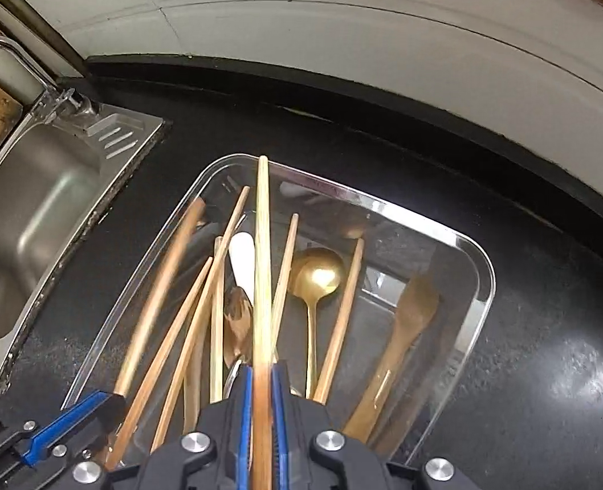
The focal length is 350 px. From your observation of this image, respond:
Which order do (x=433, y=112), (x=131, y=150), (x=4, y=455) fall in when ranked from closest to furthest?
1. (x=4, y=455)
2. (x=433, y=112)
3. (x=131, y=150)

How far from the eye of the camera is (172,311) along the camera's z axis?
24.2cm

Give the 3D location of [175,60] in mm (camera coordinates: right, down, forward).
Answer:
(-140, -224, 353)

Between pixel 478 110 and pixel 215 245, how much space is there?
0.212 meters

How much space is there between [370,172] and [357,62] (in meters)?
0.086

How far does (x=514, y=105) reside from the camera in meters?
0.176

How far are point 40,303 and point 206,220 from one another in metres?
0.228

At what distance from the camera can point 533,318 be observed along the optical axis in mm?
190

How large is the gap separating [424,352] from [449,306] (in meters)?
0.032

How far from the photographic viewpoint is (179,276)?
24.7cm

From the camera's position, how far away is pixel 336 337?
0.203 metres

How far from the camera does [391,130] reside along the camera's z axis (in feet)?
0.854

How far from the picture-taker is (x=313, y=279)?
22.7cm

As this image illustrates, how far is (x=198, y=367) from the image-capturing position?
21.8 cm

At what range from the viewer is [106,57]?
43.7 centimetres

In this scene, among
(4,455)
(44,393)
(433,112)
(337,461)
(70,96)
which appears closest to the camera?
(337,461)

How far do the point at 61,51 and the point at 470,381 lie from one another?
0.748 m

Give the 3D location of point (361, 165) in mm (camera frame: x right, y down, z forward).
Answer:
(48, -63, 269)

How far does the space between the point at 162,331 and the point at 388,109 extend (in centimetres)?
23.7

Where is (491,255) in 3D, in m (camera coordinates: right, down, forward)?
(0.131, 0.003, 0.215)

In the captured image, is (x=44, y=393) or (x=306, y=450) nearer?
(x=306, y=450)

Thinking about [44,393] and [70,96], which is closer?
[44,393]

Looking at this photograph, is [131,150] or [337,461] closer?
[337,461]
